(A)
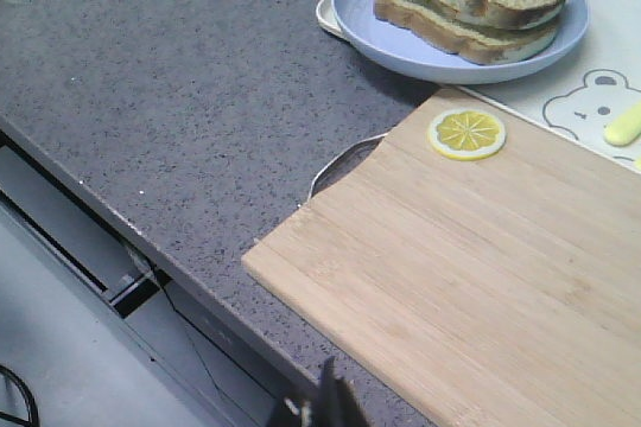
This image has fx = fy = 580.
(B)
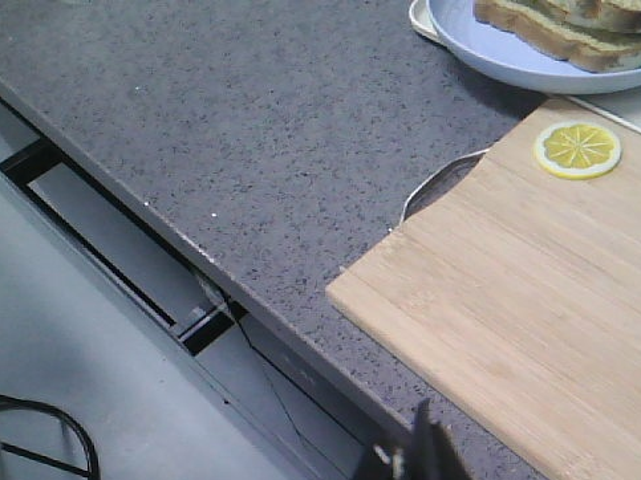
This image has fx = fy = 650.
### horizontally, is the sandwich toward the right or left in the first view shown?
right

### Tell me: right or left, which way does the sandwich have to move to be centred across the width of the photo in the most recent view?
left

